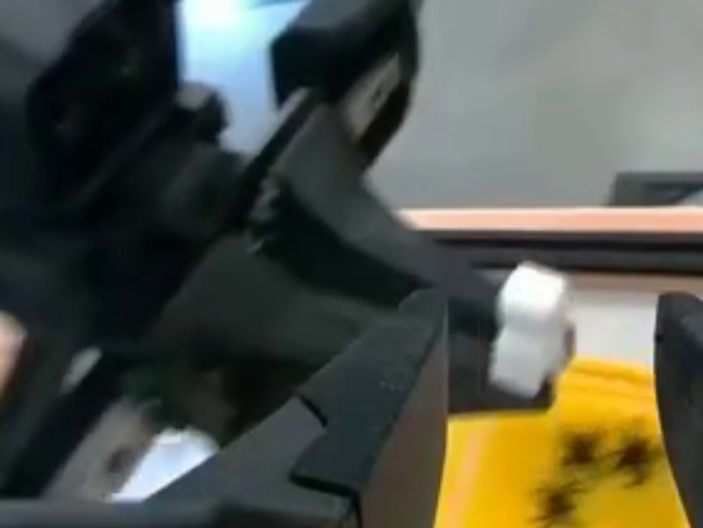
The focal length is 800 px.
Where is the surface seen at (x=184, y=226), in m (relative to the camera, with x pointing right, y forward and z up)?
(-0.035, 0.185, 0.008)

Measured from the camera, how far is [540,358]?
0.512 feet

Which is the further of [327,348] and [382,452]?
[327,348]

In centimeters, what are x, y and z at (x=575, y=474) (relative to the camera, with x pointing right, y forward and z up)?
(11.3, 40.2, -10.6)

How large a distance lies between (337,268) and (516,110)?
5.004 ft

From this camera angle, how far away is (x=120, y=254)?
18.3 centimetres

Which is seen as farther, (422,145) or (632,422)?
(422,145)

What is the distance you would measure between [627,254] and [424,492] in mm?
366

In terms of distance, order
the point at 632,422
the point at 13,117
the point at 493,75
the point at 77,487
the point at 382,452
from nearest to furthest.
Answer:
the point at 382,452 < the point at 13,117 < the point at 77,487 < the point at 632,422 < the point at 493,75

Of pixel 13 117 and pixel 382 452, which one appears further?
pixel 13 117

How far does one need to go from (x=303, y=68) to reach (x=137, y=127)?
0.162ft

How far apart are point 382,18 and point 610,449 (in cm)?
26.9

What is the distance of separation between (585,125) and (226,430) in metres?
1.439

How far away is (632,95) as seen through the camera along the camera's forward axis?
146.3 centimetres

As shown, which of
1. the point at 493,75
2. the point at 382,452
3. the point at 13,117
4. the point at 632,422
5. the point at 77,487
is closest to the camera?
the point at 382,452

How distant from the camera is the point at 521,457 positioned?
42.5 cm

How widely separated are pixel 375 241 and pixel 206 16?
2.644 meters

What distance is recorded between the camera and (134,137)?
18.8cm

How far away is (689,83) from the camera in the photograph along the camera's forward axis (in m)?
1.394

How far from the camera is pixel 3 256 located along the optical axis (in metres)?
0.194

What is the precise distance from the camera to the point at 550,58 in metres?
1.635

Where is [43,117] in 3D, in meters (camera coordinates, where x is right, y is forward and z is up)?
(-0.055, 0.156, 0.027)

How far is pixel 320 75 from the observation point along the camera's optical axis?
0.216 metres
